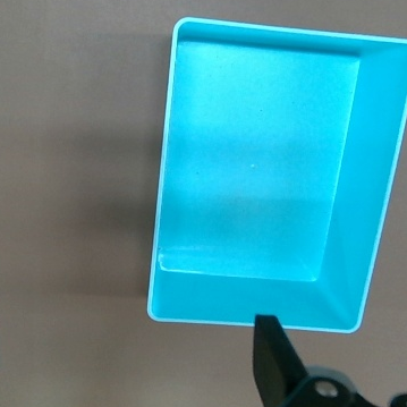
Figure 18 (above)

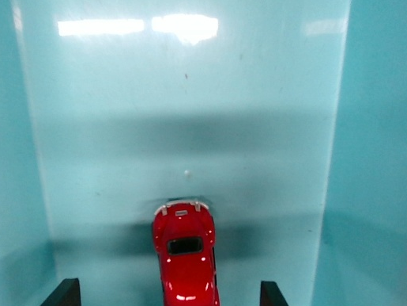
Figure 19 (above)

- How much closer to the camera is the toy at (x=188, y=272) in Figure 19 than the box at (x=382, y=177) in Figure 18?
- 25.3 centimeters.
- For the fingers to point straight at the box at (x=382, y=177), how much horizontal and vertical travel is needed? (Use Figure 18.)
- Right by 25.1 centimeters, up by 1.3 centimeters.
